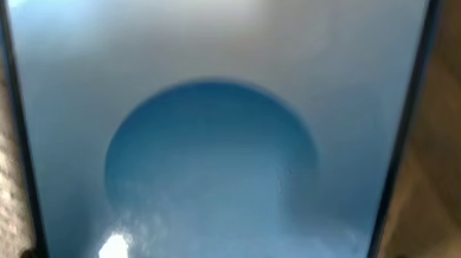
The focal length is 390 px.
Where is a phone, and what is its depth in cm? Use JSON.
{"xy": [217, 51], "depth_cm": 7.3}
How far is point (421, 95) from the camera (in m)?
0.08
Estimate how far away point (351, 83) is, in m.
0.08
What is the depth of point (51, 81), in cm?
7.4
